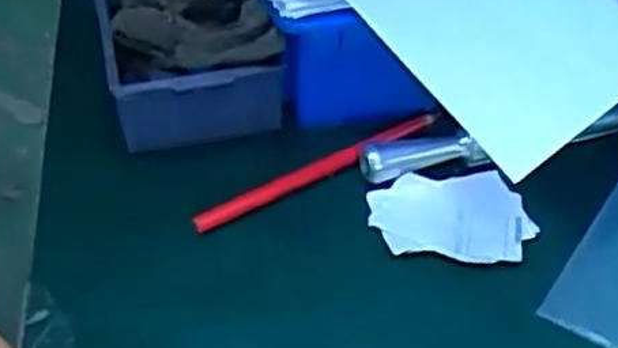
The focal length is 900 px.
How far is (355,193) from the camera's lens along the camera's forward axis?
48.4cm

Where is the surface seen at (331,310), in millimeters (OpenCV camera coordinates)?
(11, 66, 436)

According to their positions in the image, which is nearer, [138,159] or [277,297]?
[277,297]

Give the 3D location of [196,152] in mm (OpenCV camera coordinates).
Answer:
(-64, -12, 513)

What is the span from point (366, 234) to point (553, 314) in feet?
0.333

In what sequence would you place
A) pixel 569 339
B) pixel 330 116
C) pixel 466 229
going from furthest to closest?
pixel 330 116 > pixel 466 229 > pixel 569 339

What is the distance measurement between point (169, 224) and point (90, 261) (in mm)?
44

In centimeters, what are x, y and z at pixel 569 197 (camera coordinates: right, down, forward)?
(14.4, 1.3, 49.0)

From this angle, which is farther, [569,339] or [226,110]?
[226,110]

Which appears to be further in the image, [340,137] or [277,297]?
[340,137]

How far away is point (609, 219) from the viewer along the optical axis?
47.4cm

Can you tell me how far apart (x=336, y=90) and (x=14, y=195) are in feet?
4.442

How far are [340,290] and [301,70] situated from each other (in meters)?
0.124

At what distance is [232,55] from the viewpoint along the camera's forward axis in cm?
49.1

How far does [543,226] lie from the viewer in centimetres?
47.2

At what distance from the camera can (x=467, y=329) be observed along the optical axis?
425 mm

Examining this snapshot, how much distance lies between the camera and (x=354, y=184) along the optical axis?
489 millimetres

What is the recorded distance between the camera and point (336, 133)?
0.530 meters

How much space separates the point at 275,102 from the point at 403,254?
0.379 feet

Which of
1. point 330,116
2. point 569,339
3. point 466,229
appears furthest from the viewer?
point 330,116

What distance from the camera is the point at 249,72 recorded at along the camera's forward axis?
1.591 feet

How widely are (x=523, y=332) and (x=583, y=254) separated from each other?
0.059 metres

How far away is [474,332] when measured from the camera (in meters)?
0.424
